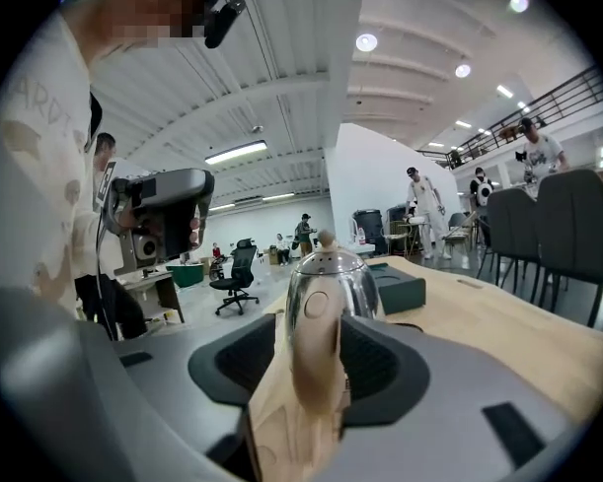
which of pixel (282, 178) and pixel (263, 225) does the camera see from farther away
=> I'd go with pixel (263, 225).
which of pixel (284, 178) and pixel (258, 157) does the camera see from farther away
=> I'd go with pixel (284, 178).
which of pixel (312, 116) and pixel (260, 199) does the camera see from farther away
=> I'd go with pixel (260, 199).
Is pixel (421, 135) nearer than 8ft to the camera or not?
=> no
Kindly provide the distance between pixel (263, 225) and pixel (284, 178). No need to be exact.
=> It's about 6ft.
